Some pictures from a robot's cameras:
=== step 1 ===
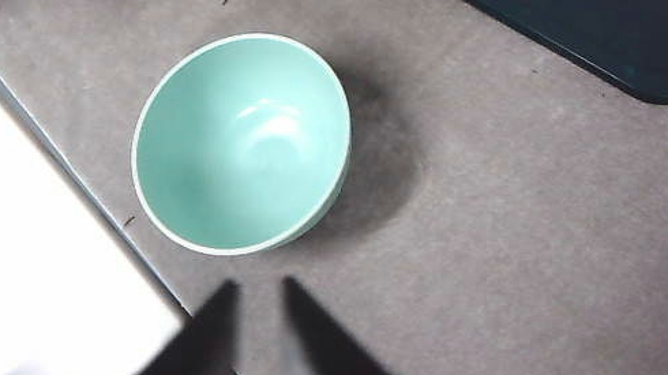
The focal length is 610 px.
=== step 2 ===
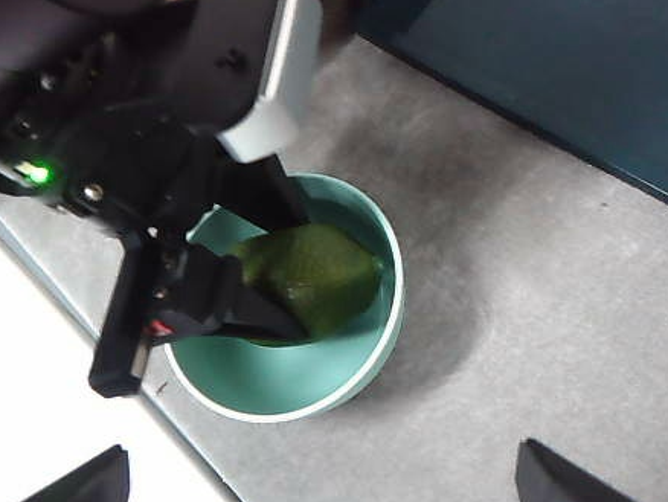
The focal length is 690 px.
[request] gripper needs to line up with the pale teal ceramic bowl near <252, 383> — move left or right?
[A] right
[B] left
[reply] B
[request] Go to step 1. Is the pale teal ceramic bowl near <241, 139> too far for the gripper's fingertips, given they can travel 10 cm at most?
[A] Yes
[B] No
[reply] A
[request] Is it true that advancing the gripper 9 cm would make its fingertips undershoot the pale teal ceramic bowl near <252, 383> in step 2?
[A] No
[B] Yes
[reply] B
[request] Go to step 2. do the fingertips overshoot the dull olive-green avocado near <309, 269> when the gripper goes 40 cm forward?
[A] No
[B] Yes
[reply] B
